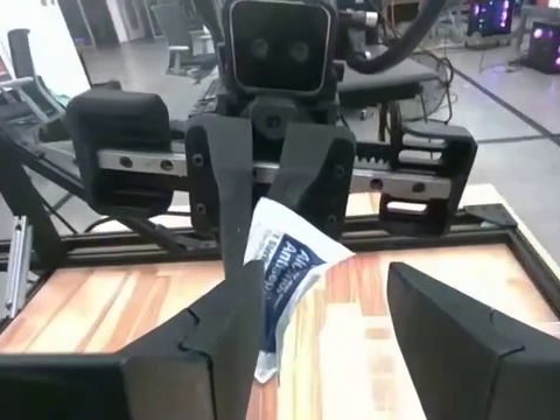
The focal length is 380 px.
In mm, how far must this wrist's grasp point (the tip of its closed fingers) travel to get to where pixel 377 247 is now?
494

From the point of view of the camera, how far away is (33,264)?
0.631 metres

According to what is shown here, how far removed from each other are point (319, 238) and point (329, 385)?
1.121 ft

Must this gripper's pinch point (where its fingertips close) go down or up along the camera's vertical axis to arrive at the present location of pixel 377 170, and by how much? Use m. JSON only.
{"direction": "up", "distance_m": 0.038}

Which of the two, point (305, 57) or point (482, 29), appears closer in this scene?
point (305, 57)

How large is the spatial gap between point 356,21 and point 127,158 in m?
0.130

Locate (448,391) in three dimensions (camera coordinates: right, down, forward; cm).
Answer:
(3.3, 3.5, 7.2)

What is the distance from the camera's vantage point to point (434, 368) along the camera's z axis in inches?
3.06

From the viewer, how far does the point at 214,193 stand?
16.4cm

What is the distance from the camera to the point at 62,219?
658 millimetres

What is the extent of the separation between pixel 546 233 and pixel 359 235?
1.703m

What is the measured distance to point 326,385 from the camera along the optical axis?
1.316 feet

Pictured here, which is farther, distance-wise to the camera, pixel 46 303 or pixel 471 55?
pixel 471 55

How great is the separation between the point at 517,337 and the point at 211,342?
0.051 metres

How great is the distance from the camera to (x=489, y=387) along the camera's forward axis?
0.060 meters

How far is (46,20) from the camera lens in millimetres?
3310

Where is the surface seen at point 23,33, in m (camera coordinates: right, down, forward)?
(-2.065, -1.428, 3.089)

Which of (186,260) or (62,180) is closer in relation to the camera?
(62,180)

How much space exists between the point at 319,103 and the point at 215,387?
0.499ft

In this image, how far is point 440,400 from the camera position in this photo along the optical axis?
0.248ft

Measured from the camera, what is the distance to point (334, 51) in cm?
17.3

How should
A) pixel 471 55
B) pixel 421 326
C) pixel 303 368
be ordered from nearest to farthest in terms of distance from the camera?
pixel 421 326
pixel 303 368
pixel 471 55

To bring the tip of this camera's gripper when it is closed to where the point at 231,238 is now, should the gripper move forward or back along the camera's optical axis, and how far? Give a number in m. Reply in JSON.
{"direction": "forward", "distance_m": 0.031}

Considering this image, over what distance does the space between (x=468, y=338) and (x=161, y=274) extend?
58.8 cm

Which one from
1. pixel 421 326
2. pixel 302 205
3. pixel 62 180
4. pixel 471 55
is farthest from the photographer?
pixel 471 55

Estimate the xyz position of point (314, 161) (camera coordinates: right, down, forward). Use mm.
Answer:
(14, -20, 156)

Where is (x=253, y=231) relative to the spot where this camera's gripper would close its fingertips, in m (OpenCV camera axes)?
(-0.022, -0.012, 0.011)
